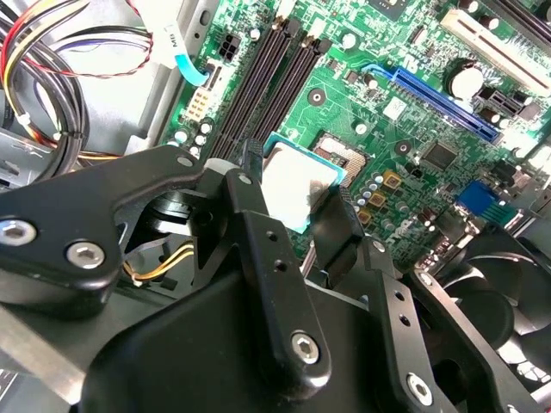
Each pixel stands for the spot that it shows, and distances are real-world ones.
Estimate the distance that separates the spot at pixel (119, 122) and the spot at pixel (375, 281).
22.1 cm

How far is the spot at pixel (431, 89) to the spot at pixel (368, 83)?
4.1 cm

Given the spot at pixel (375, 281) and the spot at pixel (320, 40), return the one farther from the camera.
the spot at pixel (320, 40)

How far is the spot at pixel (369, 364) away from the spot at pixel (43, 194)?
7.9 cm

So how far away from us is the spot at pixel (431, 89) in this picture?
21.7 cm

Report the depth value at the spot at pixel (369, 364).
7.7 cm

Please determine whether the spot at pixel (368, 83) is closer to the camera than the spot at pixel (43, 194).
no

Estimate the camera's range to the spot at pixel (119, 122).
24.7 cm

